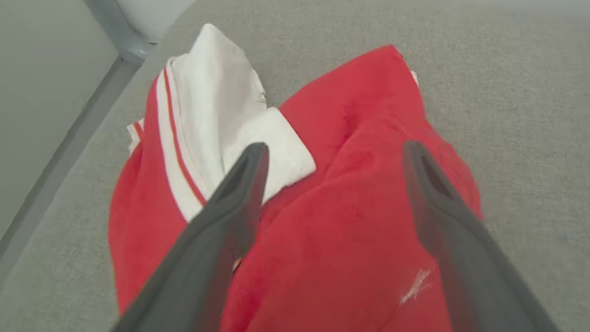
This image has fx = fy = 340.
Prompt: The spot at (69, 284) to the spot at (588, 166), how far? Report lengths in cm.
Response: 34.6 cm

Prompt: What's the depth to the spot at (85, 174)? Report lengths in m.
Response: 0.273 m

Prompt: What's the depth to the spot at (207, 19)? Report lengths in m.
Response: 0.346 m

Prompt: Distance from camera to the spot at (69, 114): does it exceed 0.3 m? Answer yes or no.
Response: yes

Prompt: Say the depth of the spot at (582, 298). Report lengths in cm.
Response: 17.0 cm

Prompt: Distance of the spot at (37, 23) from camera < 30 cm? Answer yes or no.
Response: no

